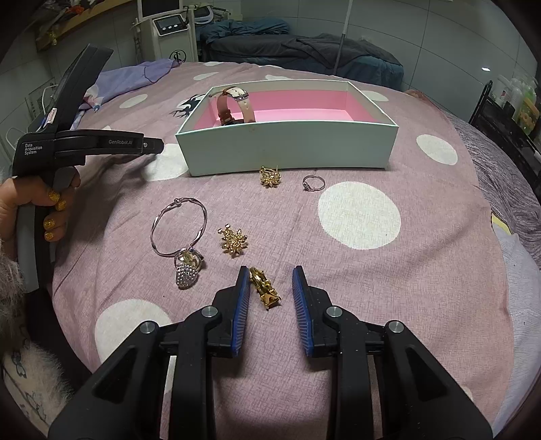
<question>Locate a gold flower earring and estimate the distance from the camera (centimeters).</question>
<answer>(233, 241), 13.8 cm</answer>
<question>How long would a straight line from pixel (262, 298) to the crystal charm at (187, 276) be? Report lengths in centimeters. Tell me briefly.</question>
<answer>That's roughly 4.9 cm.</answer>
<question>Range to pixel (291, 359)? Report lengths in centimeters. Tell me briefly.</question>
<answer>Somewhere near 9.0 cm.</answer>
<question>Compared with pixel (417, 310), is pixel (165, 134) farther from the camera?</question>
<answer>Yes</answer>
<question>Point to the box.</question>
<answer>(287, 149)</answer>
